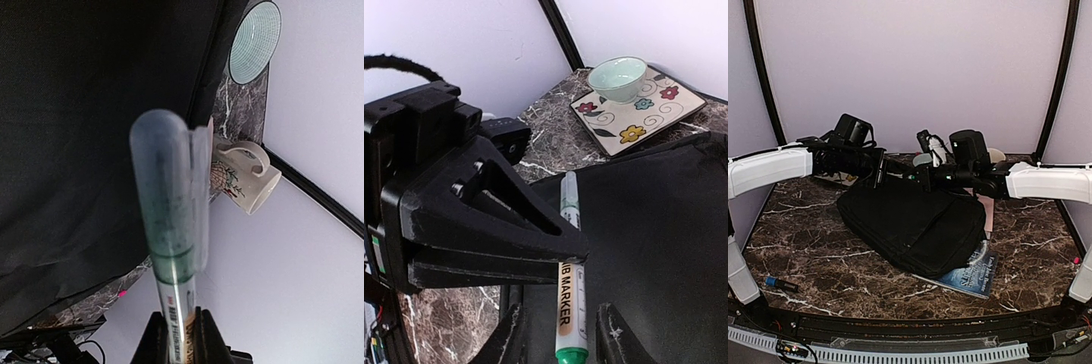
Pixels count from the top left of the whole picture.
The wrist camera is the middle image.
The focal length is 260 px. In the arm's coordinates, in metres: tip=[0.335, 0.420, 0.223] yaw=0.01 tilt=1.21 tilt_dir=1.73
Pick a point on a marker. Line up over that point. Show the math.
Marker: pixel (572, 300)
Spot straight below the gripper: (561, 314)
Offset right in the picture ≈ 0.005 m
Offset up in the picture ≈ 0.006 m
Picture right, in the arm's axes = (cos(yaw), sin(yaw)) = (cos(0.01), sin(0.01)) = (1.000, 0.010)
Picture up, in the arm's axes = (-sin(yaw), cos(yaw)) = (-0.010, 1.000)
Move = offset right · picture right + offset up · picture up = 0.005 · (1.000, 0.010) + 0.006 · (-0.010, 1.000) = (0.005, 0.006) m
Target = tip + move = (0.335, 0.420) + (0.005, 0.006) = (0.340, 0.426) m
Length of the move = √(0.005² + 0.006²) = 0.008 m
Lined up already (within 0.02 m)? 0.008 < 0.02, so yes
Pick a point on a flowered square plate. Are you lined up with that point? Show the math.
Flowered square plate: pixel (659, 110)
Spot straight below the gripper: (561, 314)
Offset right in the picture ≈ 0.117 m
Offset up in the picture ≈ 0.367 m
Picture right, in the arm's axes = (cos(yaw), sin(yaw)) = (cos(0.01), sin(0.01)) = (1.000, 0.010)
Picture up, in the arm's axes = (-sin(yaw), cos(yaw)) = (-0.010, 1.000)
Move = offset right · picture right + offset up · picture up = 0.117 · (1.000, 0.010) + 0.367 · (-0.010, 1.000) = (0.113, 0.368) m
Target = tip + move = (0.335, 0.420) + (0.113, 0.368) = (0.448, 0.788) m
Length of the move = √(0.113² + 0.368²) = 0.385 m
Lined up (within 0.02 m)? 0.385 ≥ 0.02, so no
